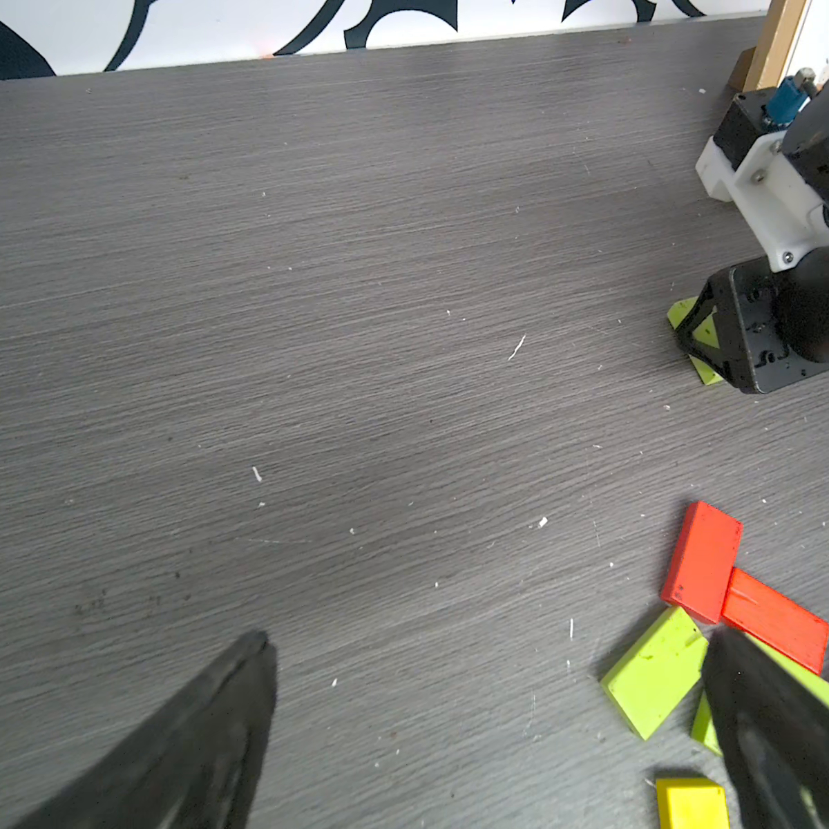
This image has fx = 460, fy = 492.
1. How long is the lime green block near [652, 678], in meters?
0.059 m
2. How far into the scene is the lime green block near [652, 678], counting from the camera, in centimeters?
24.3 cm
